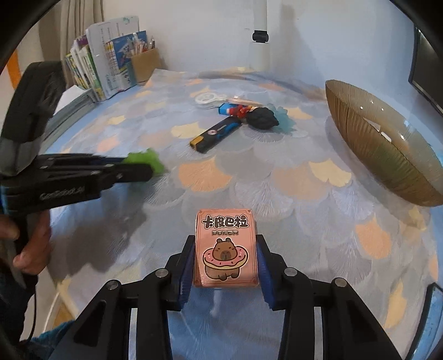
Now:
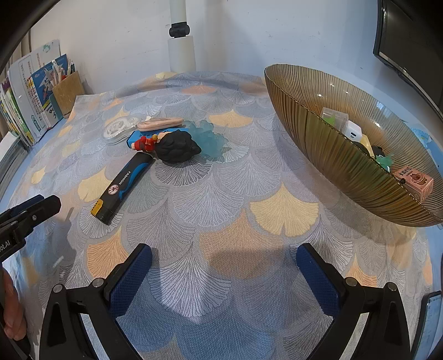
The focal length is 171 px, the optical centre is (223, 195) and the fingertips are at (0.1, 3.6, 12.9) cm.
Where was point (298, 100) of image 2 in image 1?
[347, 105]
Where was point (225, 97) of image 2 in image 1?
[293, 97]
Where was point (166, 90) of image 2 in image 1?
[245, 81]
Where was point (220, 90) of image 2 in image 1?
[289, 91]
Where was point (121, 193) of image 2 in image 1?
[218, 136]
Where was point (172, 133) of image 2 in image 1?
[262, 108]
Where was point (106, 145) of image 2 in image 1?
[196, 108]
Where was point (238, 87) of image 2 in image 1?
[302, 92]
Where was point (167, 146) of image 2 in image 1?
[257, 115]
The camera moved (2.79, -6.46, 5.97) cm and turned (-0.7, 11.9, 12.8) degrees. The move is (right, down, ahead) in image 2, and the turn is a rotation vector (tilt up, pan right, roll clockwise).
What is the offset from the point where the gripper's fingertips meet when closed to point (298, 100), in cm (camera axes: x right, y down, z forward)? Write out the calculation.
Match in image 1: (347, 105)
Lens distortion: too large to triangulate
Estimated depth ≈ 18.9 cm
Right of the camera ≈ 10.2 cm
Down from the camera ≈ -12.8 cm
From the fingertips = (right, down, depth) − fingertips = (10.2, -12.8, 18.9) − (0.1, 3.6, 12.9) = (10.1, -16.4, 6.0) cm
Would the fingertips close on that exact spot? no
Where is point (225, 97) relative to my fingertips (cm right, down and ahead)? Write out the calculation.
Match in image 1: (293, 97)
Lens distortion: too large to triangulate
Estimated depth ≈ 23.3 cm
Right of the camera ≈ 0.4 cm
Down from the camera ≈ -15.0 cm
From the fingertips = (right, down, depth) − fingertips = (0.4, -15.0, 23.3) − (0.1, 3.6, 12.9) = (0.3, -18.6, 10.4) cm
Would the fingertips close on that exact spot? no
